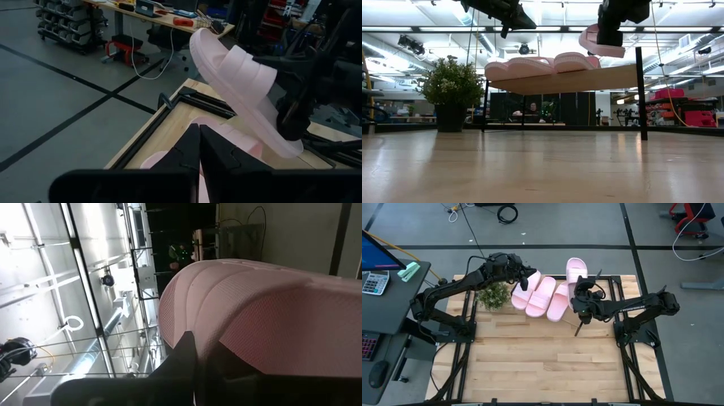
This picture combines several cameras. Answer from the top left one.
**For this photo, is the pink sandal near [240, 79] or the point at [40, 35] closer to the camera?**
That's the pink sandal near [240, 79].

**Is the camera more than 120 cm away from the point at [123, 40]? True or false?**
True.

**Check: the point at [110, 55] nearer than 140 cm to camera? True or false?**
False.

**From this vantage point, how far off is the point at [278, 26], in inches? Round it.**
128 in.

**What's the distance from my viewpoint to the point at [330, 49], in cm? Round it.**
About 22 cm.

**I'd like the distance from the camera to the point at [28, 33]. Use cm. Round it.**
303 cm.

